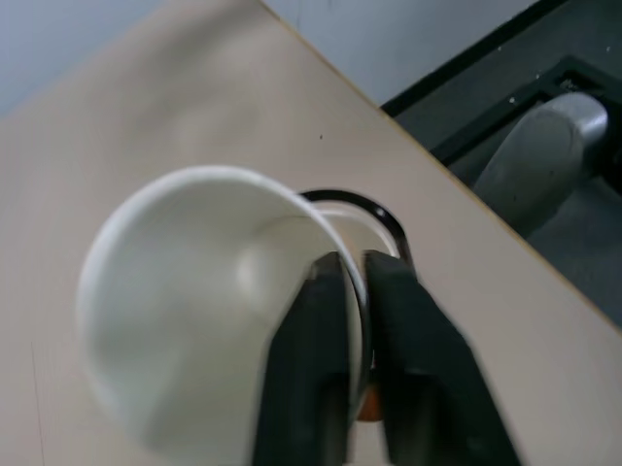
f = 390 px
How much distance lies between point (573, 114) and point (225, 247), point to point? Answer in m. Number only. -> 0.415
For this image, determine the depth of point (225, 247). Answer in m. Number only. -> 0.128
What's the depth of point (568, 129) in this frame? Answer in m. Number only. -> 0.389
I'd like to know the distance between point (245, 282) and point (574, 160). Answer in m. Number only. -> 0.404
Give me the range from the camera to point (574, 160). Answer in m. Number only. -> 0.394
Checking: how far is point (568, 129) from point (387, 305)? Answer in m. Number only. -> 0.423
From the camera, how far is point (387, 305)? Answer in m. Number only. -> 0.070
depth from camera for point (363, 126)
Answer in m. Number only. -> 0.328
